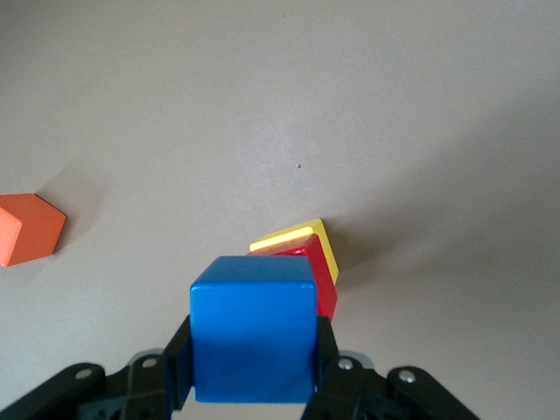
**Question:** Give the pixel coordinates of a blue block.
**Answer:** (x=254, y=329)

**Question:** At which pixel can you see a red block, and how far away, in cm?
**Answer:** (x=325, y=281), 21.3 cm

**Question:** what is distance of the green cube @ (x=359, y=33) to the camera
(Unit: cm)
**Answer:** not in view

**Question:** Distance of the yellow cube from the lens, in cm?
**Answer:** about 23.2 cm

